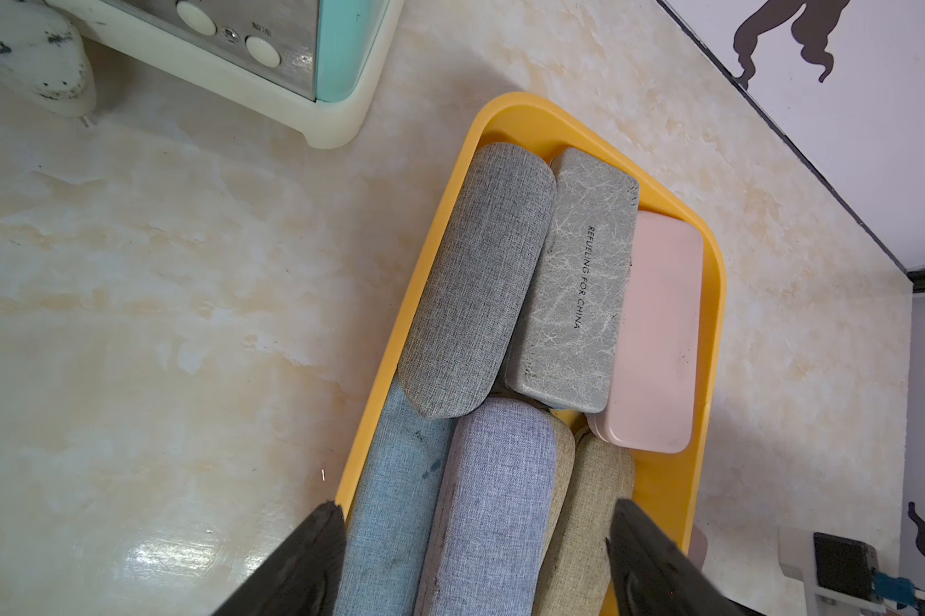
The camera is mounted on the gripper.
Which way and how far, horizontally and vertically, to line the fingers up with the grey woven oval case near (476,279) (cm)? Right: 0.4 centimetres / up: 1.4 centimetres.
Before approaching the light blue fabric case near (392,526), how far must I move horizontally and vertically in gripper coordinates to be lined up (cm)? Left: 4.4 centimetres / down: 10.7 centimetres.
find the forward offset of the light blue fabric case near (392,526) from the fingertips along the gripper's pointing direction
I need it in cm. 7.6 centimetres.
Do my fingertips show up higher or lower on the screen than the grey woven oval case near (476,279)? Lower.
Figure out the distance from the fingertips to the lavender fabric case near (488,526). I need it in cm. 10.7 centimetres.
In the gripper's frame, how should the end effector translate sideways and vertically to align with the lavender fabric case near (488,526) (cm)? Right: 1.0 centimetres / down: 8.7 centimetres.
